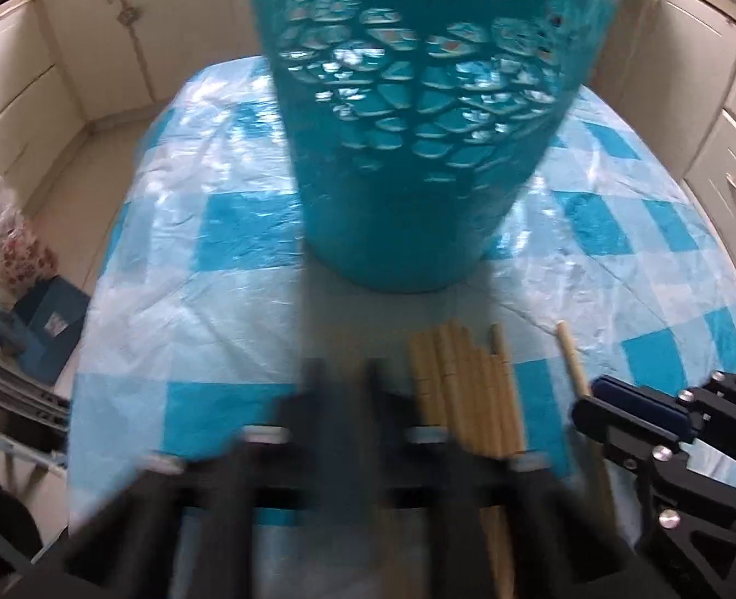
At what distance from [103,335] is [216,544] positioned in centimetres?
13.4

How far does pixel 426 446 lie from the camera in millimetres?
81

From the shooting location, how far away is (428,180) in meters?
0.091

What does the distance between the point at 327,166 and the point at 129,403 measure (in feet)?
0.412

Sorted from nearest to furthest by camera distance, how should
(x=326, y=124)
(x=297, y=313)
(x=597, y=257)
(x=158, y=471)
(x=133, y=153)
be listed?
(x=158, y=471)
(x=326, y=124)
(x=297, y=313)
(x=597, y=257)
(x=133, y=153)

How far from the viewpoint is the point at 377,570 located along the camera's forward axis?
9.4cm

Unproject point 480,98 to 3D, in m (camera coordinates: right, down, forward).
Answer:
(0.027, -0.046, 0.065)

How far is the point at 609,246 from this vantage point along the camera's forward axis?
18.2 centimetres

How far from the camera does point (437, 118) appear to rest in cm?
7.2

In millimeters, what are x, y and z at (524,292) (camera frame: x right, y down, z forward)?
(80, -3, 160)

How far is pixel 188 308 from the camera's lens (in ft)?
0.463

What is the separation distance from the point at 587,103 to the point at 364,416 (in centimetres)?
42.9

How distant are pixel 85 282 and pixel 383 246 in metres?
0.876

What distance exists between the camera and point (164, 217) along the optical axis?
16.6 cm

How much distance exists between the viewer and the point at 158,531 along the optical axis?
4.5cm

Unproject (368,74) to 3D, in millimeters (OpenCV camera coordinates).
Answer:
(1, -50, 65)

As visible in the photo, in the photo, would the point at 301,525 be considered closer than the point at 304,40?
No

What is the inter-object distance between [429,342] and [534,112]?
0.100 meters

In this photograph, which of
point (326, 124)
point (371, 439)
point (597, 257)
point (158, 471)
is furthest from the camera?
point (597, 257)

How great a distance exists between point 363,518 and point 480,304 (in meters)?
0.106

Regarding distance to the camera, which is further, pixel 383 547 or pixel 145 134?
pixel 145 134

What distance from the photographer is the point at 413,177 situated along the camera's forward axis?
91 mm

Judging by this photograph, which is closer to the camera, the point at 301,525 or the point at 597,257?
the point at 301,525
